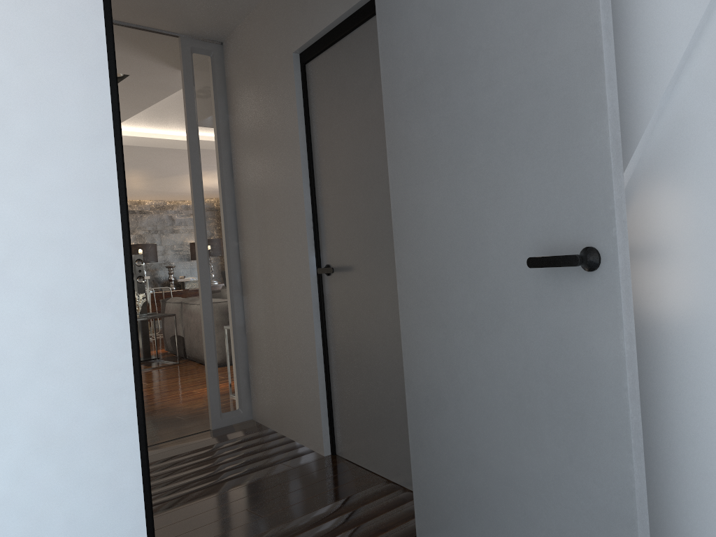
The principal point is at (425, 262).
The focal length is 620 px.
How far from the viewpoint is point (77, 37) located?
1420 millimetres

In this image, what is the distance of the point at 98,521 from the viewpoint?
1.40 meters

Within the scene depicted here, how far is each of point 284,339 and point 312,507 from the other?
3.90 feet

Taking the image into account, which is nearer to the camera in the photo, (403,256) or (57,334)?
(57,334)

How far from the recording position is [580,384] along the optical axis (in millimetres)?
1521

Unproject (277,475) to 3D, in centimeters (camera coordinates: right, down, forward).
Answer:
(-71, 102, 295)

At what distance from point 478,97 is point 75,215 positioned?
1075mm

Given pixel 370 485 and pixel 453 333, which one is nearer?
pixel 453 333

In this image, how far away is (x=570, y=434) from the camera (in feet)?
5.11

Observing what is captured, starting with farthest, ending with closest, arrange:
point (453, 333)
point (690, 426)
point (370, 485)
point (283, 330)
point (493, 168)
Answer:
point (283, 330) → point (370, 485) → point (453, 333) → point (493, 168) → point (690, 426)

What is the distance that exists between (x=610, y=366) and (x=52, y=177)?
1.34m

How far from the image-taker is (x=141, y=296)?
6.93 meters

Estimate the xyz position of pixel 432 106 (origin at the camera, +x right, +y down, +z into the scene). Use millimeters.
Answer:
(22, -488, 1929)

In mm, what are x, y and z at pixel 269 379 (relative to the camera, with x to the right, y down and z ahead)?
(-959, 718, 3776)

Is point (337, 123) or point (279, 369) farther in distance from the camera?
point (279, 369)

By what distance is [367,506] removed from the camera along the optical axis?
2504 mm

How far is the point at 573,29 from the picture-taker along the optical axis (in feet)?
4.79

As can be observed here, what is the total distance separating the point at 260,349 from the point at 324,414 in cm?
87

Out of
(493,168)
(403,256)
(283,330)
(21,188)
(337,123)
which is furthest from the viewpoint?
(283,330)

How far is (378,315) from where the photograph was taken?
2.75m

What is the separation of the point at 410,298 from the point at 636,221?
2.73ft

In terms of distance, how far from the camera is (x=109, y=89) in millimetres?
1463

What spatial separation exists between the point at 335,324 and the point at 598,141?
6.49 feet
